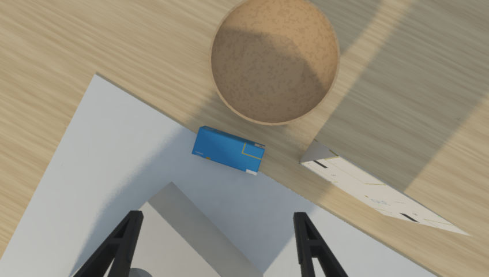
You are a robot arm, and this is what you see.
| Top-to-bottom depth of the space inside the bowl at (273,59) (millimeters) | 29 |
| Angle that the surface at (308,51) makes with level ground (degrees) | 42 |
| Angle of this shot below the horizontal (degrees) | 83 |
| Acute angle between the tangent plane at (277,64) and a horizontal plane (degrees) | 0 |
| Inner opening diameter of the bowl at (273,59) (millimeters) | 85 |
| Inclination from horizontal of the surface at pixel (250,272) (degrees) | 90 |
